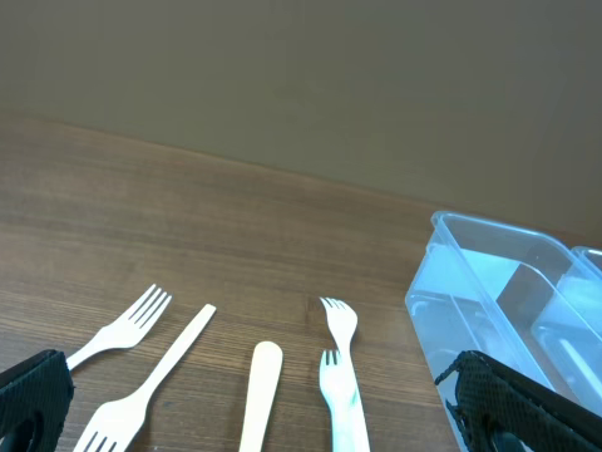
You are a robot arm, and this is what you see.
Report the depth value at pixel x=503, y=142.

24.3 inches

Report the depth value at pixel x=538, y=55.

21.7 inches

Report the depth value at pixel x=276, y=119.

22.6 inches

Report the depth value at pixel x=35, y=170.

17.1 inches

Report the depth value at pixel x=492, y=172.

25.4 inches

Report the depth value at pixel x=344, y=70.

21.4 inches

